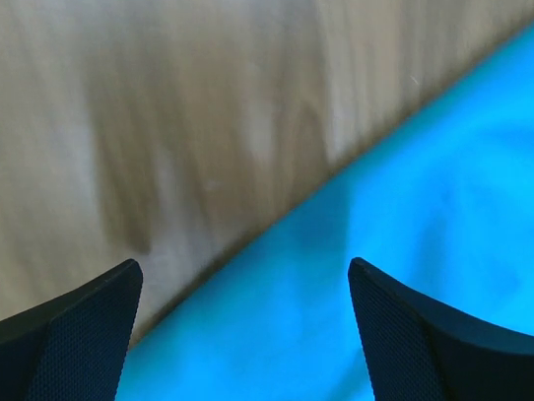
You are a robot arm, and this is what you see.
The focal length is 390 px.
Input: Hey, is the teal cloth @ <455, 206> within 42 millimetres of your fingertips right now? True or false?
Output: False.
